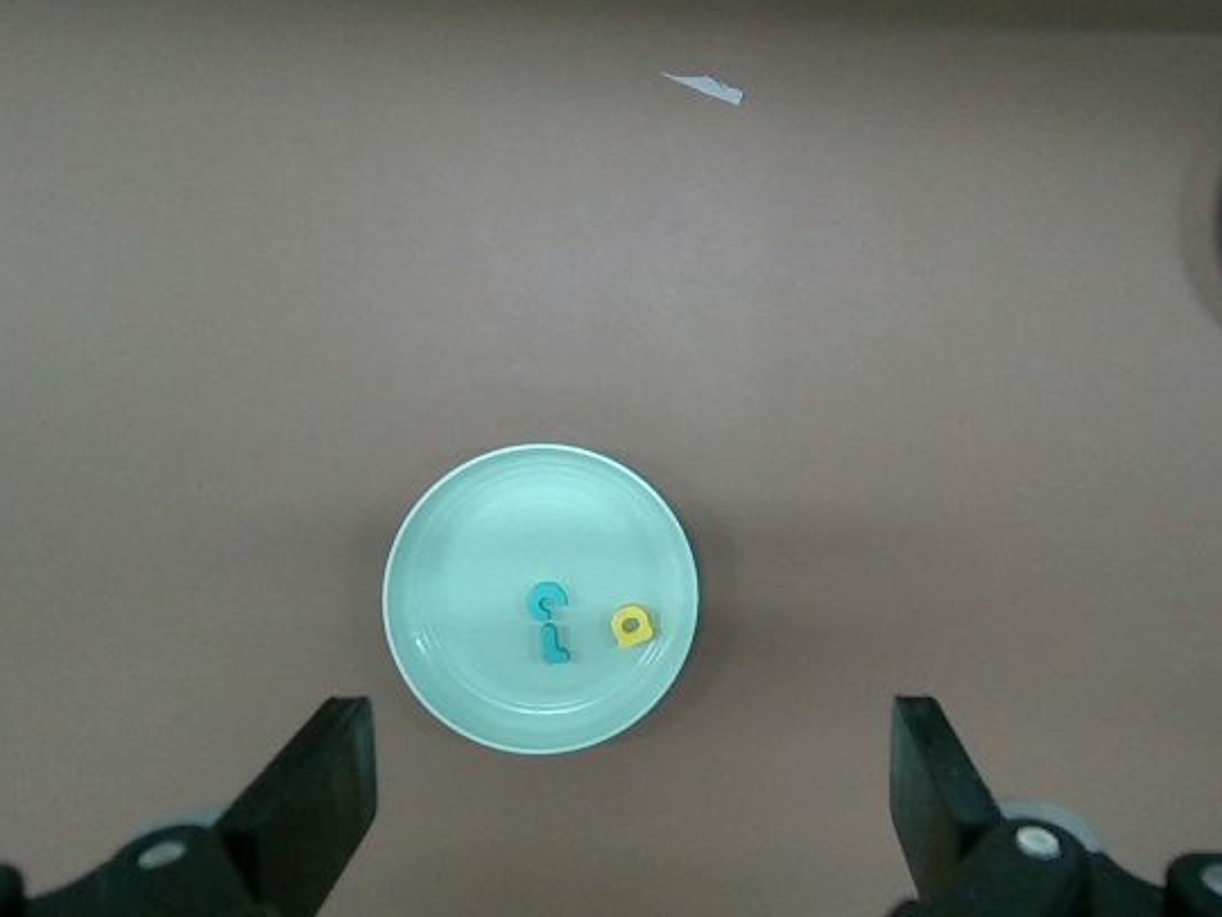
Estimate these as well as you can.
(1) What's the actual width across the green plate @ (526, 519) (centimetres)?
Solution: Roughly 20 centimetres.
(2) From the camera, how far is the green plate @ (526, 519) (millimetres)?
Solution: Looks like 574 millimetres.
